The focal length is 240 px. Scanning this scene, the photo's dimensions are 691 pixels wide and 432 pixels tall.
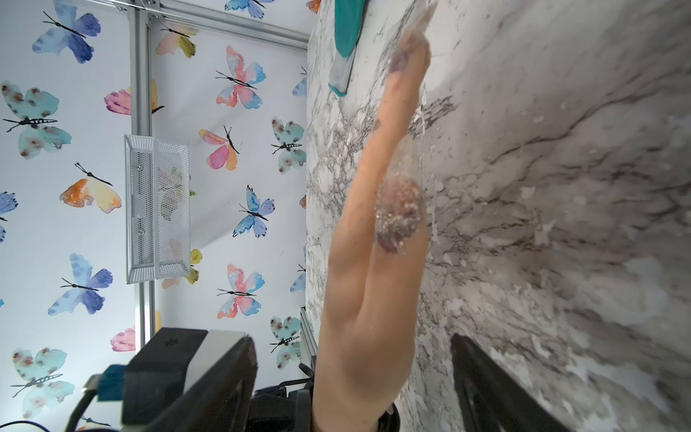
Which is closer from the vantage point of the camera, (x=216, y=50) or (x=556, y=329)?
(x=556, y=329)

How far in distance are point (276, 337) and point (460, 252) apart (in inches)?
29.25

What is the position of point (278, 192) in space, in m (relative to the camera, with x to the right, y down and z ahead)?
(-0.201, -0.062, 0.707)

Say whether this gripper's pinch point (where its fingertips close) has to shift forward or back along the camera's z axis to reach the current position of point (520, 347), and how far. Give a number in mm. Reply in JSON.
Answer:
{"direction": "forward", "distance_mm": 24}

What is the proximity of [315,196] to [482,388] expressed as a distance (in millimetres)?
505

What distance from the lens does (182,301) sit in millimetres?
664

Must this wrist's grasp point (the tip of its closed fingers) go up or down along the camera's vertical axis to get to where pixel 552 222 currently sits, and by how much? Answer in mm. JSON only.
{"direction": "up", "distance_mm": 47}

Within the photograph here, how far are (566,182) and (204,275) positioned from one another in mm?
772

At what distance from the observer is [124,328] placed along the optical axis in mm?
612

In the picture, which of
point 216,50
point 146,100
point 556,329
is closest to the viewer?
point 556,329

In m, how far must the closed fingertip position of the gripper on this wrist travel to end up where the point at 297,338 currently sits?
0.762

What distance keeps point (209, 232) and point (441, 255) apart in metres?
0.667

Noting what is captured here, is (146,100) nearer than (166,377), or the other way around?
(166,377)

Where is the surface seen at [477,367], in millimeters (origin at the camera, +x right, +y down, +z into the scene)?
(44, 48, 82)

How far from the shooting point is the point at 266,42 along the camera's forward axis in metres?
0.652

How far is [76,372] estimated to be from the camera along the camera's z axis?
1.937 ft

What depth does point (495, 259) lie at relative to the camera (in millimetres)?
132

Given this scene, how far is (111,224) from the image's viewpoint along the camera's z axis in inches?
23.13

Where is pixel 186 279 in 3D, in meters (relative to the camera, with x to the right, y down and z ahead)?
(-0.440, 0.166, 0.661)

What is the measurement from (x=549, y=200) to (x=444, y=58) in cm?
11.6

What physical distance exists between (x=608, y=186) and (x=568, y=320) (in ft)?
0.172

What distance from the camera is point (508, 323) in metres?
0.125

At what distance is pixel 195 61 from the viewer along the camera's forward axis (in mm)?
614

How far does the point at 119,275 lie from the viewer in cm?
60.0

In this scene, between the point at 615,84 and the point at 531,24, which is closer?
the point at 615,84

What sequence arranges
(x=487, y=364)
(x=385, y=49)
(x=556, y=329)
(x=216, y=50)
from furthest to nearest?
(x=216, y=50) > (x=385, y=49) > (x=556, y=329) > (x=487, y=364)

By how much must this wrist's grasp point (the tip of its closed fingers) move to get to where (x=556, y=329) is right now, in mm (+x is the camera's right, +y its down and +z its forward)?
(90, -4, 10)
